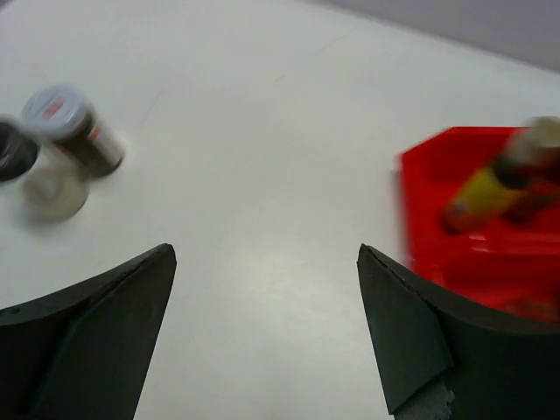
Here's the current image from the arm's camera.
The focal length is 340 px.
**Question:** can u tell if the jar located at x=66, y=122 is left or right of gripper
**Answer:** Left

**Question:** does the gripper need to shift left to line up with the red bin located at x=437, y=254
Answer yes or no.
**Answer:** No

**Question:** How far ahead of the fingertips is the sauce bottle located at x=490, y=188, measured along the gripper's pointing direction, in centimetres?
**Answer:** 12.5 centimetres

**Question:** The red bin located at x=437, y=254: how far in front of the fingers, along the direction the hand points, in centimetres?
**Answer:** 8.9 centimetres

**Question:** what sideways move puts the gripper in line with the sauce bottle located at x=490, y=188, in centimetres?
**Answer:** Right: 18.9 centimetres

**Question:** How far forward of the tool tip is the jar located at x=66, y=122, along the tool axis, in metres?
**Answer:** 0.200 metres

